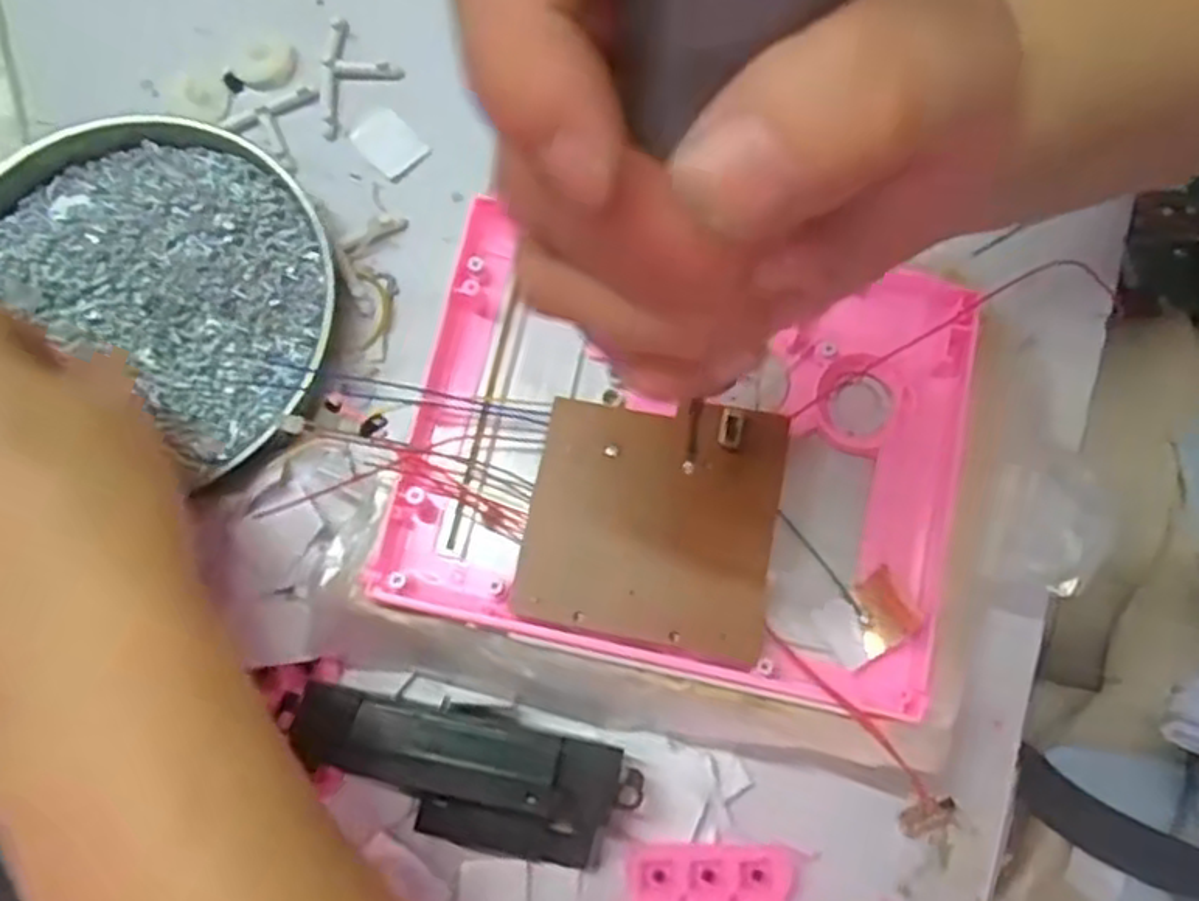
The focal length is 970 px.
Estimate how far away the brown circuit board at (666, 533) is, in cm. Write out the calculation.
Endpoints: (531, 496), (771, 544)
Actual size ≈ 7.3 cm
Apparent size = √((771 − 531)² + (544 − 496)²) = 245 px
Depth = focal length × actual size ÷ apparent size = 970 × 7.3 ÷ 245 = 28.9 cm
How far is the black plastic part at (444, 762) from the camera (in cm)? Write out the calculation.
Endpoints: (296, 705), (634, 807)
Actual size ≈ 10.6 cm
Apparent size = √((634 − 296)² + (807 − 705)²) = 353 px
Depth = focal length × actual size ÷ apparent size = 970 × 10.6 ÷ 353 = 29.1 cm
